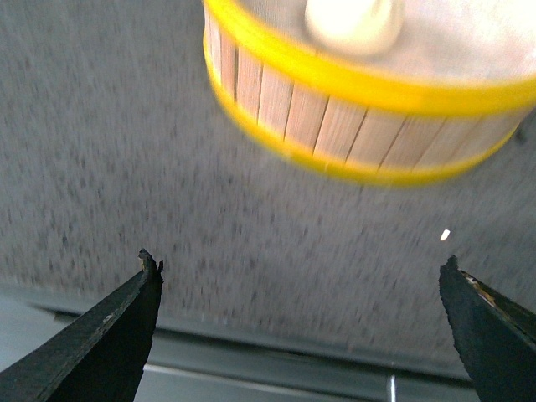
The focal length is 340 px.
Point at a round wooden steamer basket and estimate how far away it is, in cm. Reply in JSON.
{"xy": [367, 126], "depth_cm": 15.7}
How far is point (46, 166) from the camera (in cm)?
17.8
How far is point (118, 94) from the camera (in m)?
0.211
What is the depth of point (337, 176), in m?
0.191
